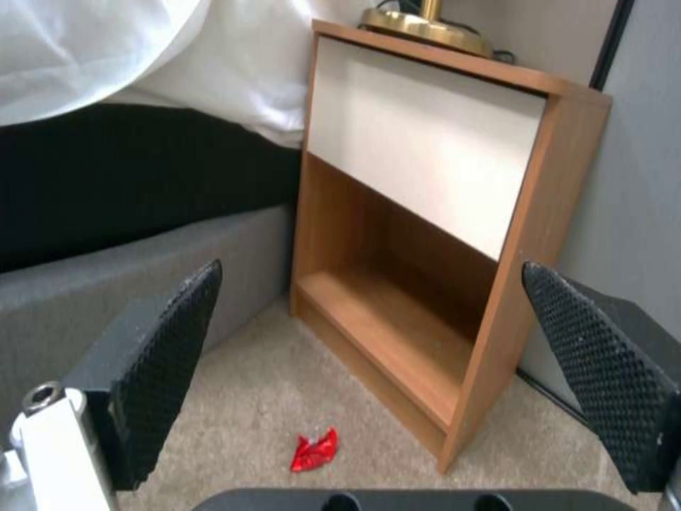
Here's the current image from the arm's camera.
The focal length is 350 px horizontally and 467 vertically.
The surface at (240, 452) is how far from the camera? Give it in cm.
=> around 51.2cm
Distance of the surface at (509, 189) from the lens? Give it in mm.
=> around 371mm
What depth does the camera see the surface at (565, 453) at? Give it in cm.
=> around 60.6cm
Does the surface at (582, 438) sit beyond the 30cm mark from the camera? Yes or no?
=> yes
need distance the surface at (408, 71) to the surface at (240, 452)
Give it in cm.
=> around 46.4cm
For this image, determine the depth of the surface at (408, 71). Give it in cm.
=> around 43.1cm
